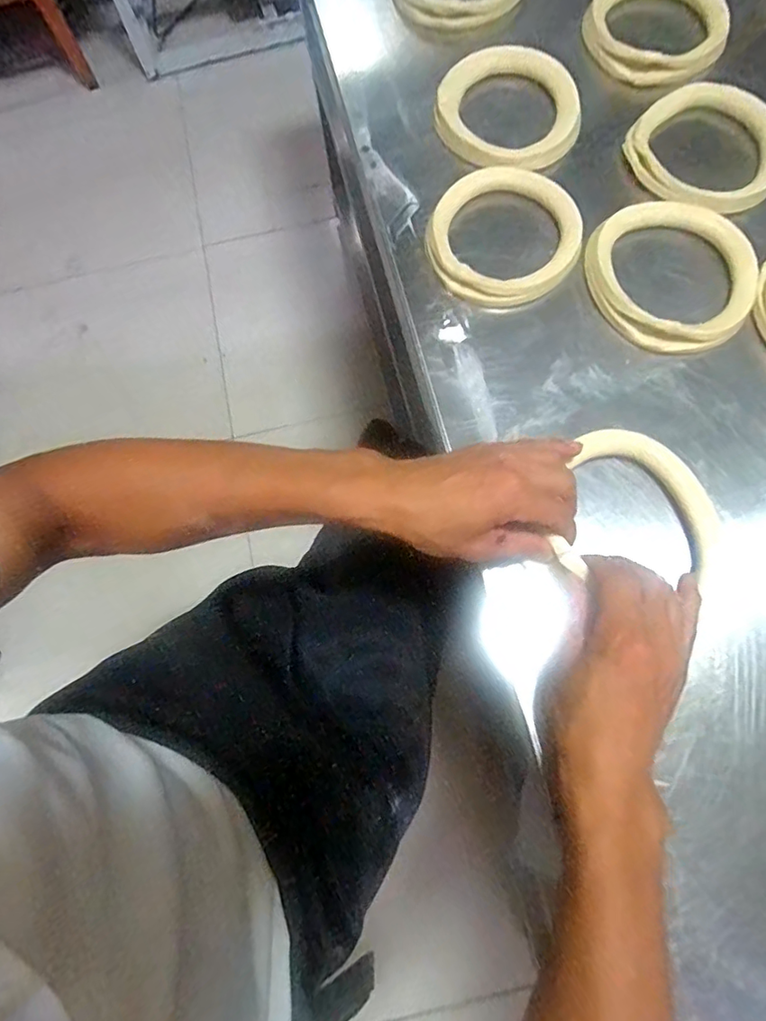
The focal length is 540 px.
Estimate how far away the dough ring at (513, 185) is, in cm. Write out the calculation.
Endpoints: (424, 238), (582, 238)
True size ≈ 13.8 cm
Size in the image = 582 - 424 = 158 px
Distance from the camera = focal length · true size / size in the image = 540 · 13.8 / 158 = 47.2 cm
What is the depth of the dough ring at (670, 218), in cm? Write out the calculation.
Endpoints: (584, 274), (758, 274)
True size ≈ 14.6 cm
Size in the image = 758 - 584 = 174 px
Distance from the camera = focal length · true size / size in the image = 540 · 14.6 / 174 = 45.3 cm
